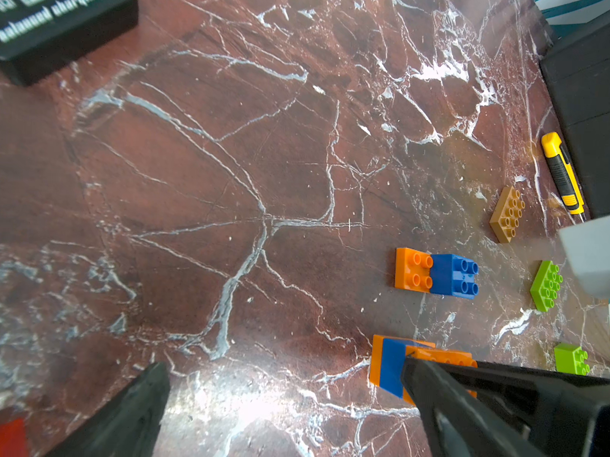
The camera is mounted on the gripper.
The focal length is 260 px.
Measured against the claw, the small blue lego brick at (455, 270) lies right.
The side-to-side move that centers the gripper on the orange lego brick at (414, 262) is 10.1 cm to the right.
Laterally, the lime-green brick at (546, 284) lies away from the gripper tips by 33.4 cm to the right.
Depth-wise, along the approach, the orange lego brick at (414, 262) lies in front of the fingers by 11.0 cm.
To be level with the lime-green brick at (546, 284), the gripper must still advance 20.2 cm.
In this image, the depth of the small blue lego brick at (455, 270) is roughly 20.8 cm.
